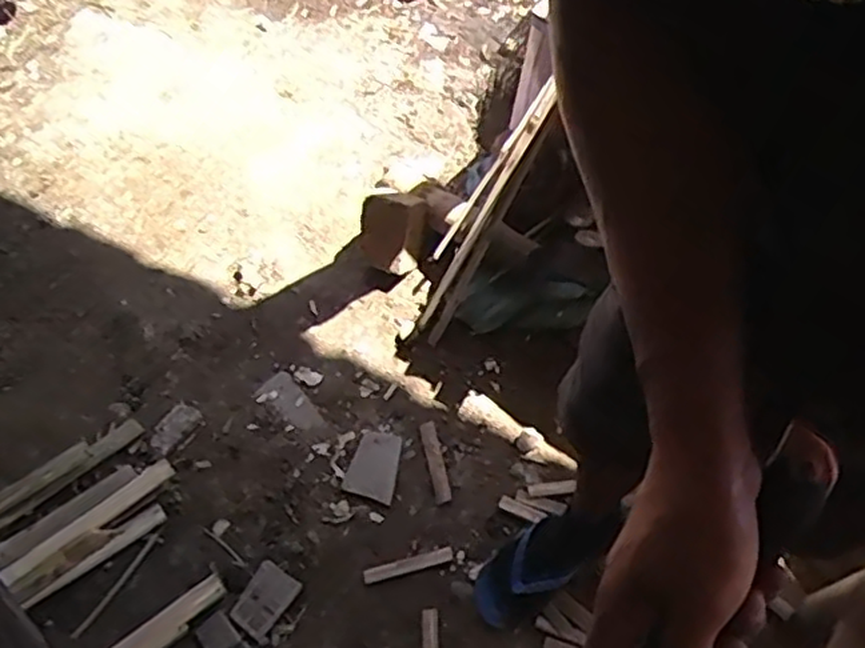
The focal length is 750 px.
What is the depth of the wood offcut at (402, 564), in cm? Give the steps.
Opposite edges: (362, 579), (453, 553)
Physical size: about 14.8 cm
Size in pixels = sqrt((453 - 362)^2 + (579 - 553)^2) = 95 px
Distance = focal length * physical size / size in pixels = 750 * 14.8 / 95 = 116.8 cm
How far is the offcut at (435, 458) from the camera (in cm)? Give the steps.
Opposite edges: (425, 422), (445, 504)
Physical size: about 14.1 cm
Size in pixels = sqrt((445 - 425)^2 + (504 - 422)^2) = 84 px
Distance = focal length * physical size / size in pixels = 750 * 14.1 / 84 = 125.9 cm
